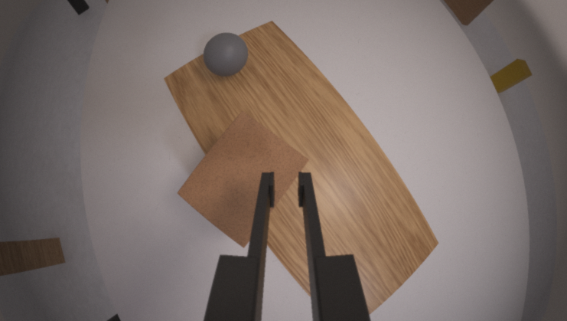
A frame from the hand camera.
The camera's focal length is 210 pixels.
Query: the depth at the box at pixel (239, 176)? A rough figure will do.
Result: 18 cm
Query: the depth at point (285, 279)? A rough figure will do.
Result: 26 cm
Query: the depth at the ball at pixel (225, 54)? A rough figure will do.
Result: 25 cm
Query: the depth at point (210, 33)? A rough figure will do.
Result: 32 cm
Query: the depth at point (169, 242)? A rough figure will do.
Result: 26 cm
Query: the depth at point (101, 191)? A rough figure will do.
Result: 26 cm
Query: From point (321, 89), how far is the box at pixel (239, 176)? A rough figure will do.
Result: 21 cm
